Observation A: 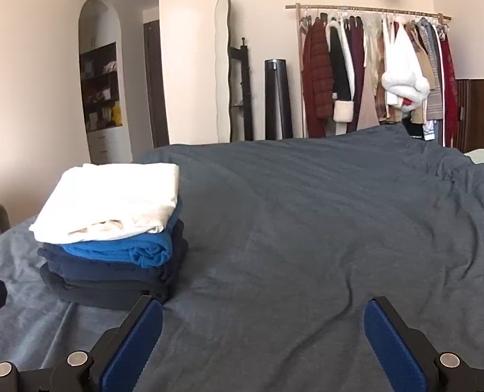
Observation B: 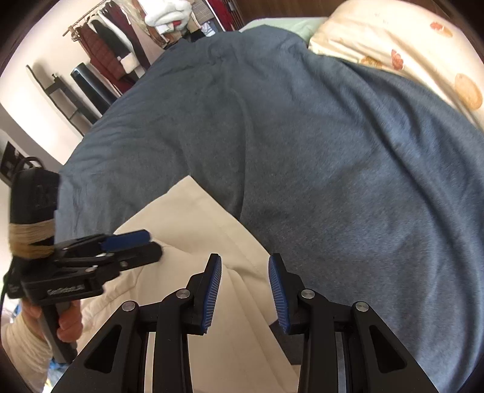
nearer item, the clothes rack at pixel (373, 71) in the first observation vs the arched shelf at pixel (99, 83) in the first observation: the clothes rack
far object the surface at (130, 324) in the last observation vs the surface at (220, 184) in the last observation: the surface at (220, 184) in the last observation
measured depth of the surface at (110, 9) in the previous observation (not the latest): 9 ft
